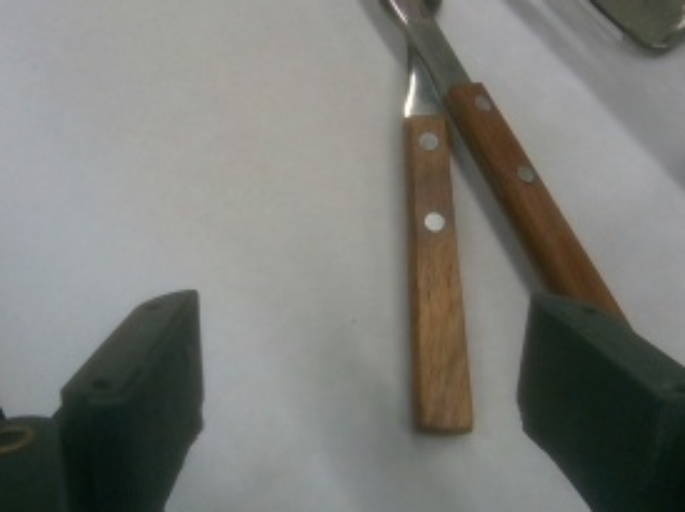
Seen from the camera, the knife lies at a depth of 16.2 centimeters.
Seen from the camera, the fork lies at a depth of 15.6 centimeters.
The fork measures 1.4 centimeters across.
